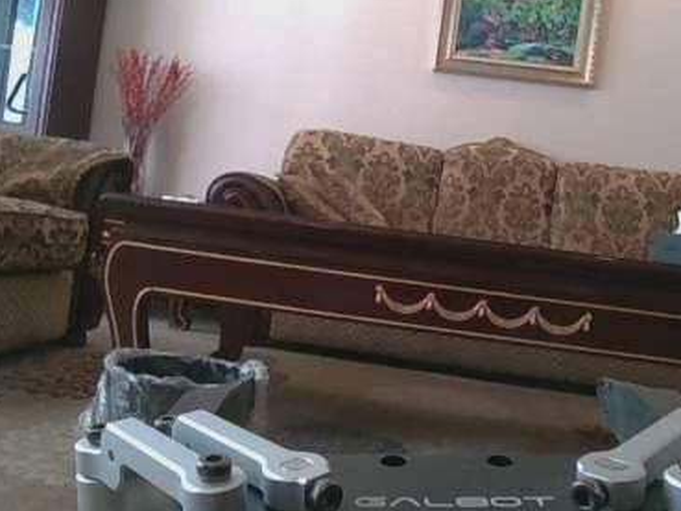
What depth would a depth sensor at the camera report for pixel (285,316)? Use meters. 2.62
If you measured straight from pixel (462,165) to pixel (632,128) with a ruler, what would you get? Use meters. 0.89
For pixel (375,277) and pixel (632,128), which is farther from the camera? pixel (632,128)
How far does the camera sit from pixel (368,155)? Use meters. 3.31
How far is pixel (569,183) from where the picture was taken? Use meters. 3.16
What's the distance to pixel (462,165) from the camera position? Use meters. 3.26
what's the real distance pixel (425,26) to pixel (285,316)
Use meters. 1.76
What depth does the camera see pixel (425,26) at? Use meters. 3.54
